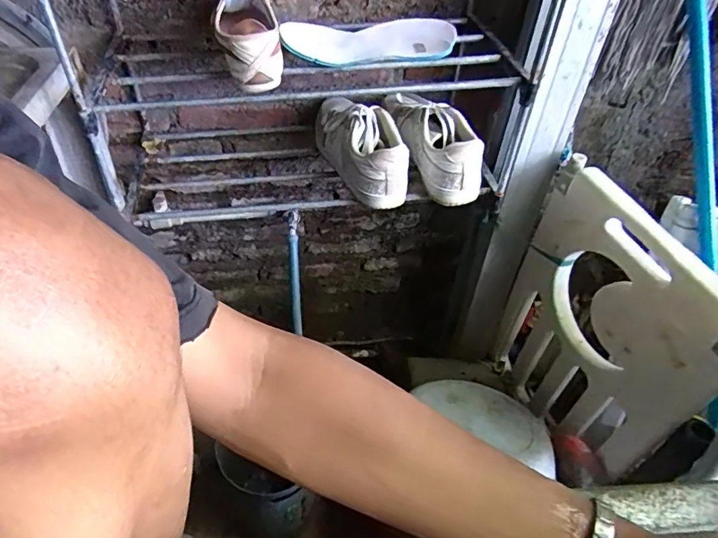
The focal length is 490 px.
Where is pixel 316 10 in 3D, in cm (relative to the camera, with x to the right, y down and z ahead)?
(-7.0, -42.1, 77.8)

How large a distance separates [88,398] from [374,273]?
1.052 metres

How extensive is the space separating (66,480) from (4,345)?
0.187ft

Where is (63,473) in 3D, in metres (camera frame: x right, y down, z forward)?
(-0.089, 0.062, 0.142)

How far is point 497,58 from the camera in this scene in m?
0.689

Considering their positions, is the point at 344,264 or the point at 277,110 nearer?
the point at 277,110

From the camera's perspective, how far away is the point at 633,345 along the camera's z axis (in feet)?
2.553

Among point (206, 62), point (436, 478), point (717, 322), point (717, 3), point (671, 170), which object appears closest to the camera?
point (436, 478)

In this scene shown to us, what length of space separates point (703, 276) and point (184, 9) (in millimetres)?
801

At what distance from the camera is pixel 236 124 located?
855mm

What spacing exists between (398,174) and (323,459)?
45.4 cm

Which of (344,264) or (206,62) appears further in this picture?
(344,264)

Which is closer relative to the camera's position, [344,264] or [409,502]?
[409,502]

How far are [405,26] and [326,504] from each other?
0.952 metres

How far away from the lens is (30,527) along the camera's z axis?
14.4 cm

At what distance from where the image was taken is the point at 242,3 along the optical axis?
0.659 metres

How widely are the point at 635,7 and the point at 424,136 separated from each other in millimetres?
405

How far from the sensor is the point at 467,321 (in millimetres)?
1187

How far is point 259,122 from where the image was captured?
86.1 centimetres

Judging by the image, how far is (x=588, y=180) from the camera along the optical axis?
2.541ft

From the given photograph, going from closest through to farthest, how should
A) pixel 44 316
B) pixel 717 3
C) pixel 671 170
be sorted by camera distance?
pixel 44 316 → pixel 717 3 → pixel 671 170

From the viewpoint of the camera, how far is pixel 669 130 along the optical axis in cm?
99.0

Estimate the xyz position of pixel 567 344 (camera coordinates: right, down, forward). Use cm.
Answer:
(37.9, 13.7, 94.8)
